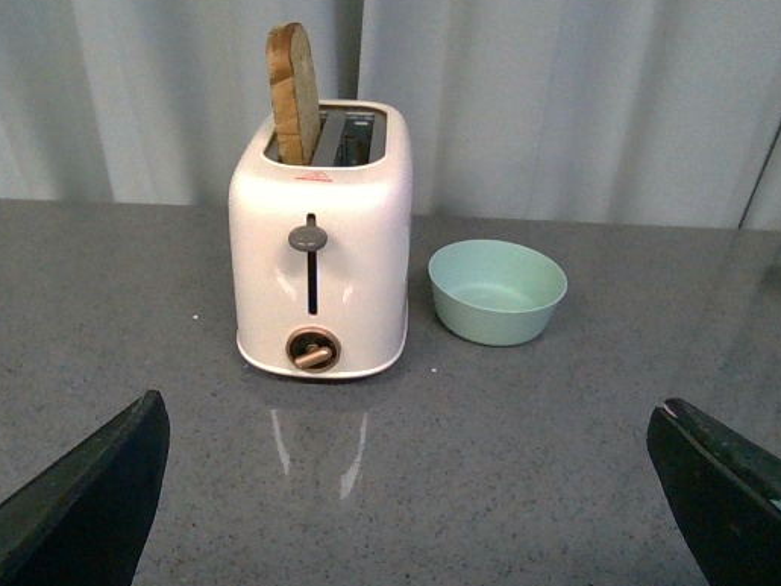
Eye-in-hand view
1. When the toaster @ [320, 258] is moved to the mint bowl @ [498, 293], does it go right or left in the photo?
right
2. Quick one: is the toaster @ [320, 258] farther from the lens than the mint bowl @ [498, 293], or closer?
closer
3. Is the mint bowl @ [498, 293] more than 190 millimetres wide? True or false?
False.
